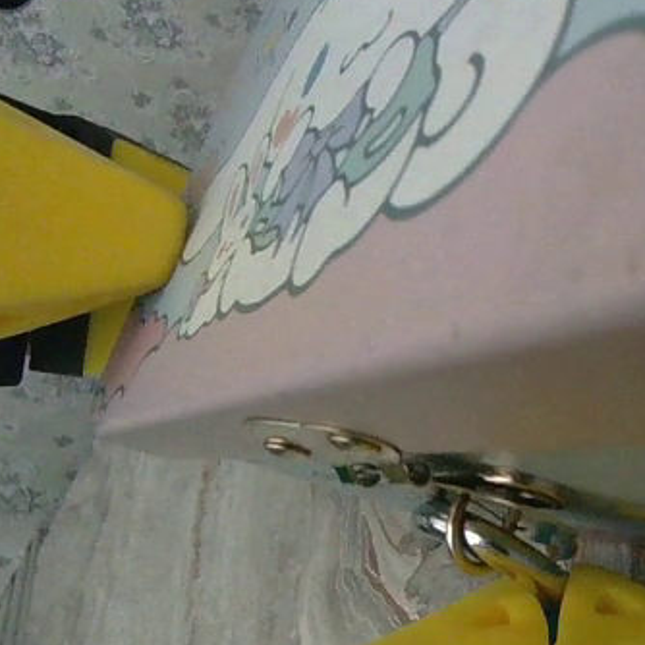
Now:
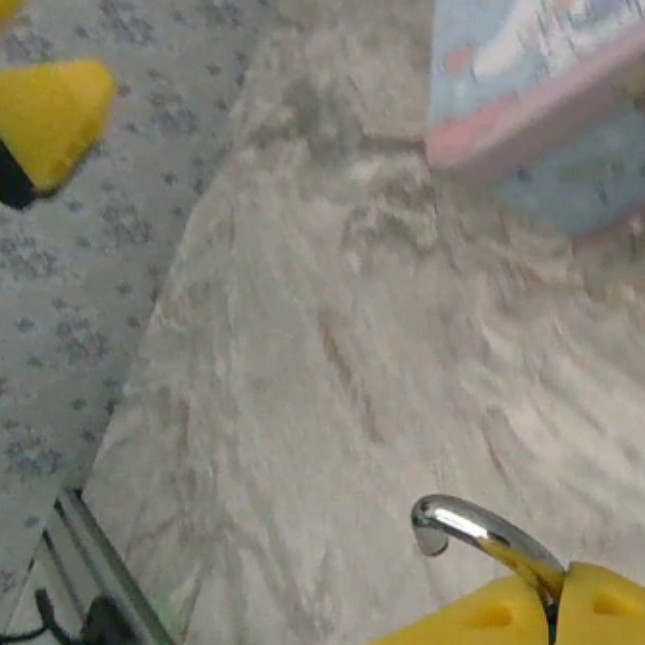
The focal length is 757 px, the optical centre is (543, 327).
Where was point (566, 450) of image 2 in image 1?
out of view
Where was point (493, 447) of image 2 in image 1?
out of view
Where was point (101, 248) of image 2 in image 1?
hidden
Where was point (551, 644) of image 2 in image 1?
on the gripper
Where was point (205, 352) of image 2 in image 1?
hidden
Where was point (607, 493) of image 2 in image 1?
out of view
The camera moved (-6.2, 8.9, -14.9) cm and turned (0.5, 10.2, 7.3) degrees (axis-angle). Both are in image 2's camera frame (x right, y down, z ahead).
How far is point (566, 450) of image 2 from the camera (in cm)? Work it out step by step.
Same point in image 1: out of view, so can't triangulate
Estimated depth ≈ 28.2 cm
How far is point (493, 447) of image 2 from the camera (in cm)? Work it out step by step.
Same point in image 1: out of view, so can't triangulate
Estimated depth ≈ 31.1 cm
